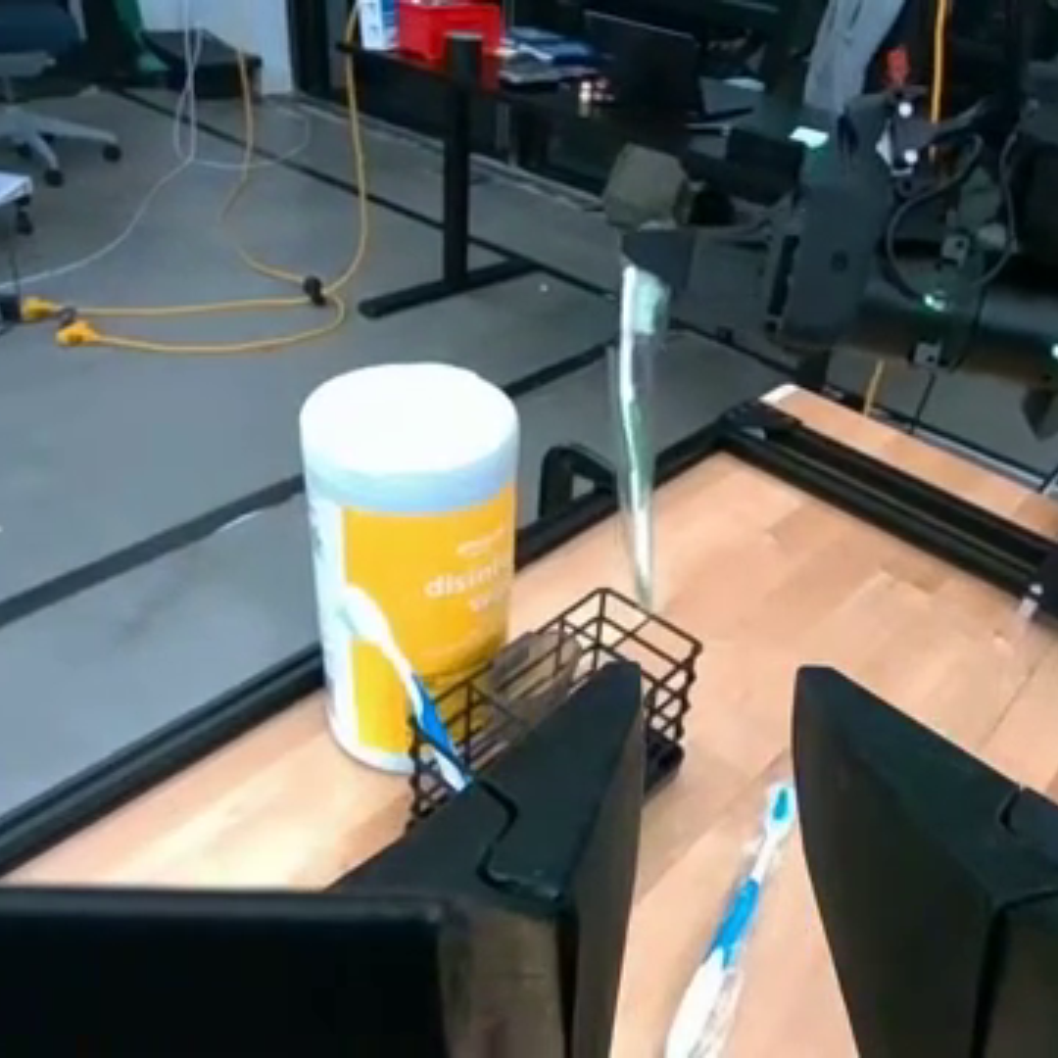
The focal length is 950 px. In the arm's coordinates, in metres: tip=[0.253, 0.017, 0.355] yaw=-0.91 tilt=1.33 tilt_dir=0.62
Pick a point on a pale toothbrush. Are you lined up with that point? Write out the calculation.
Pale toothbrush: pixel (706, 1012)
Going straight down, the gripper lands: below the picture
Error right in the picture ≈ 0.089 m
Error up in the picture ≈ 0.169 m
Picture right, in the arm's axes = (cos(yaw), sin(yaw)) = (cos(-0.91), sin(-0.91)) = (0.614, -0.790)
Picture up, in the arm's axes = (-sin(yaw), cos(yaw)) = (0.790, 0.614)
Move = error right × picture right + error up × picture up = 0.089 × (0.614, -0.790) + 0.169 × (0.790, 0.614) = (0.188, 0.033) m
Target = tip + move = (0.253, 0.017) + (0.188, 0.033) = (0.441, 0.050) m
Length of the move = √(0.188² + 0.033²) = 0.191 m
Lined up (within 0.02 m)? 0.191 ≥ 0.02, so no
